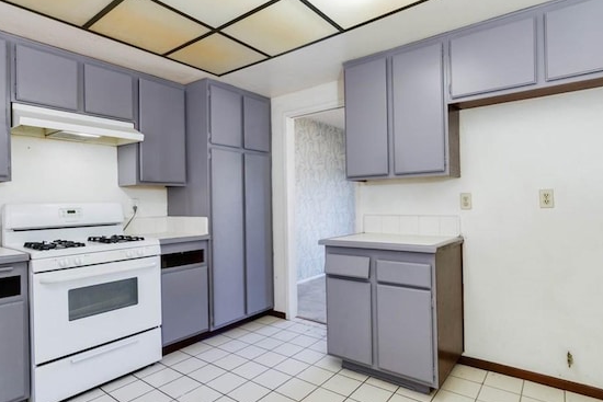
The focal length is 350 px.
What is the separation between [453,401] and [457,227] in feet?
3.76

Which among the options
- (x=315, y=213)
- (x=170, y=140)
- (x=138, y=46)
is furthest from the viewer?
(x=315, y=213)

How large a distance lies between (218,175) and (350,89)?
1383 millimetres

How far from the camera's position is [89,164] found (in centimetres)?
287

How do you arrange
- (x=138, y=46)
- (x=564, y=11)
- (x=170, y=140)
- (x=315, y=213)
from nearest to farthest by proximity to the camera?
(x=564, y=11) → (x=138, y=46) → (x=170, y=140) → (x=315, y=213)

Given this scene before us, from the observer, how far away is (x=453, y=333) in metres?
2.34

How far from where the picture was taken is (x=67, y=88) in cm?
248

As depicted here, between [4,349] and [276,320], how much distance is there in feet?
7.17

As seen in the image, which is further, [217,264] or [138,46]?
[217,264]

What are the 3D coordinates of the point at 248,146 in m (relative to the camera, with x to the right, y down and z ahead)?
(-0.53, -0.54, 3.45)

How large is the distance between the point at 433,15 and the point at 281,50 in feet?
3.48

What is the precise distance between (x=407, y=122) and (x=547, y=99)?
0.86 metres

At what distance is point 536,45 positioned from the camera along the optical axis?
2.03 metres

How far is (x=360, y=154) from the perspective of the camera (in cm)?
271

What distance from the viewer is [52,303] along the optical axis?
2.05 metres

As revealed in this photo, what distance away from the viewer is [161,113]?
10.0ft

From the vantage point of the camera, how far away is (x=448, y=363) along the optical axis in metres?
2.25

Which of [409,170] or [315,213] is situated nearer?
[409,170]

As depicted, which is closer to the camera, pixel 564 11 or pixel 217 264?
pixel 564 11

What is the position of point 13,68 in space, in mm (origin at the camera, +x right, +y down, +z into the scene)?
(-1840, -849, 2236)

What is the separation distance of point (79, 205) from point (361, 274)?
2154mm

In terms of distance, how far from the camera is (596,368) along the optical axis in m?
2.06

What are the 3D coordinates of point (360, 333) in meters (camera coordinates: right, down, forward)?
(0.40, 0.91, 2.38)
